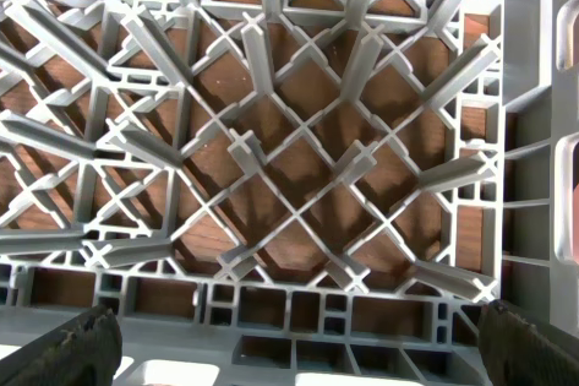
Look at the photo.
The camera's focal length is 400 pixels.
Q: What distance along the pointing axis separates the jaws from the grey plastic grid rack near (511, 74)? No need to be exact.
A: 0.18 m
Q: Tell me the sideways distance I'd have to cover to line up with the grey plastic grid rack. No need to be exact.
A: 0.13 m right
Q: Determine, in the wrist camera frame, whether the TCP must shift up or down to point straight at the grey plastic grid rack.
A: up
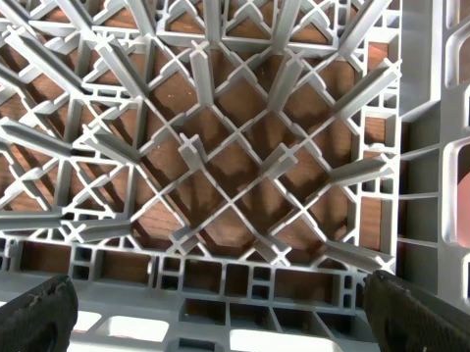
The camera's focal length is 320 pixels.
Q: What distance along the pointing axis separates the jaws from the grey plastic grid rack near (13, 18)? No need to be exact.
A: 0.21 m
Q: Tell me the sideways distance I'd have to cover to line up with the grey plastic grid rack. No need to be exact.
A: 0.16 m left
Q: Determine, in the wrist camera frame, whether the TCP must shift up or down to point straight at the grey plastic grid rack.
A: up
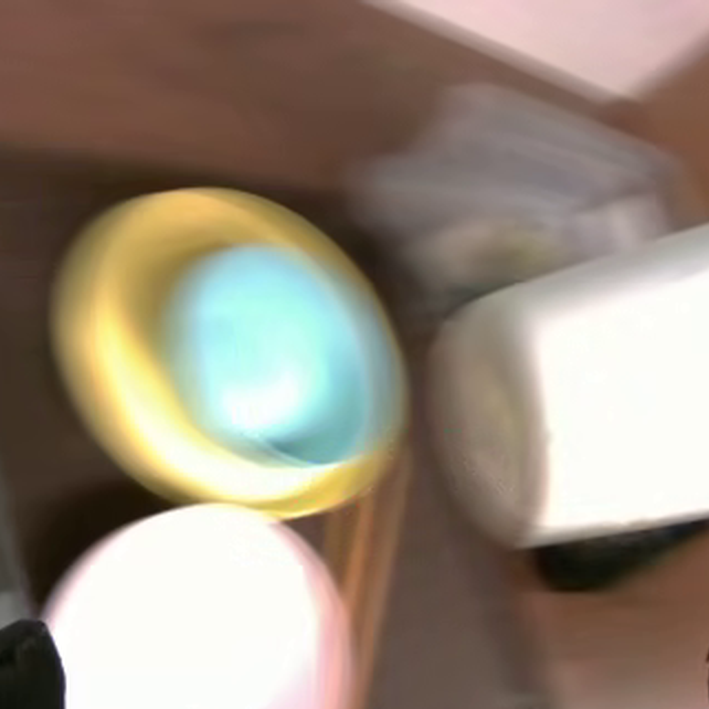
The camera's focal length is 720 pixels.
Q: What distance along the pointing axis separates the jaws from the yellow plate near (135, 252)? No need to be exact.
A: 0.29 m
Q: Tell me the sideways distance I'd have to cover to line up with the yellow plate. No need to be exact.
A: 0.12 m left
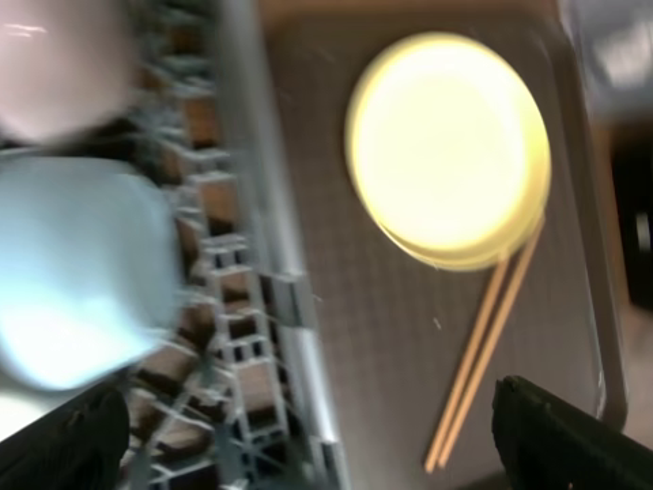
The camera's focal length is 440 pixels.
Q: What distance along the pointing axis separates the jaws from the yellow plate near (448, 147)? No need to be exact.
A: 0.31 m
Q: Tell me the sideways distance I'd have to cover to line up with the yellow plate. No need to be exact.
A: 0.12 m right
